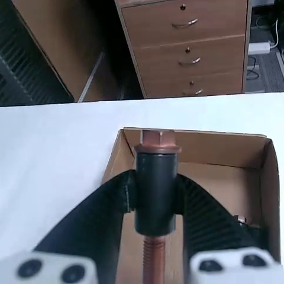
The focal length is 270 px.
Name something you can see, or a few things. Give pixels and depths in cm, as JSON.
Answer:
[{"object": "copper bolt", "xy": [158, 139], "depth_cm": 11.8}, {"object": "box", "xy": [207, 141], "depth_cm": 32.3}, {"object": "black sleeve", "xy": [154, 195], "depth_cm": 11.9}]

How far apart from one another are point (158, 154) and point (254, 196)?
9.67 inches

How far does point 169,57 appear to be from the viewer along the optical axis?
122.5 centimetres

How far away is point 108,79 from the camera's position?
4.970 ft

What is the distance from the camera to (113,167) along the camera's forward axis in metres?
0.353

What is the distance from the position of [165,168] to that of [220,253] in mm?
49

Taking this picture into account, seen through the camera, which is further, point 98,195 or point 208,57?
point 208,57

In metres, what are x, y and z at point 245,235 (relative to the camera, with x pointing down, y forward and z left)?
(0.031, 0.085, -0.034)

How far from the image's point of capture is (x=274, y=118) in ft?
1.277

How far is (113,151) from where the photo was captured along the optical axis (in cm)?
35.4

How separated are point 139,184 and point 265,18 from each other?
7.054ft

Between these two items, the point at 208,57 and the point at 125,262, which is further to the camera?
the point at 208,57

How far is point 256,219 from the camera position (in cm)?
29.9

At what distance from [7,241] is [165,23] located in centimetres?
100.6

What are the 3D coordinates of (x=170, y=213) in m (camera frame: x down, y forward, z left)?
(0.033, 0.122, -0.013)

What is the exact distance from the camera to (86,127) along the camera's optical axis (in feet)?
1.574

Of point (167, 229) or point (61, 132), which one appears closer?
point (167, 229)

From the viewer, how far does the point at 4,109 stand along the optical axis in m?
0.576
